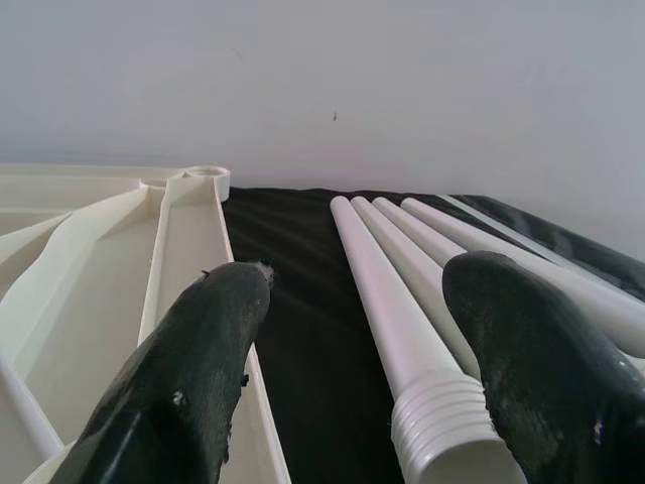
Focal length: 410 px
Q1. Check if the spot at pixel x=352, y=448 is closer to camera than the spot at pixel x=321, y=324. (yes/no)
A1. yes

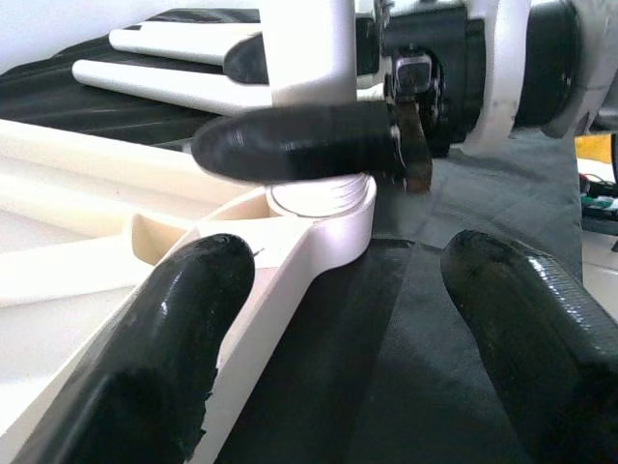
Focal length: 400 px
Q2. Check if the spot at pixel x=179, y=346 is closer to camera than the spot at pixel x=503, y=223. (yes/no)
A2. yes

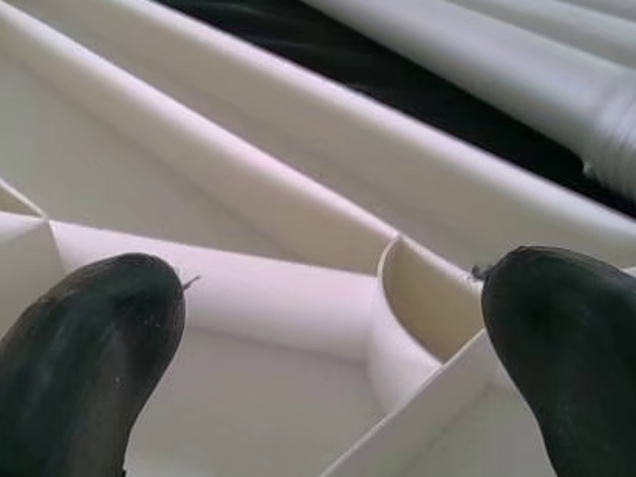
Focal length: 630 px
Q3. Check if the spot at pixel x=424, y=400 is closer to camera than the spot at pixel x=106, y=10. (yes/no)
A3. yes

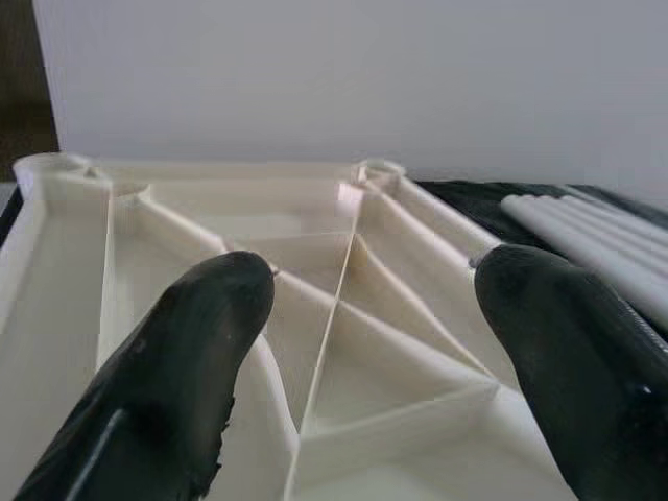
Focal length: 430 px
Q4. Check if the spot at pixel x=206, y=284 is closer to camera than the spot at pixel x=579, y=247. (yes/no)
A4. yes

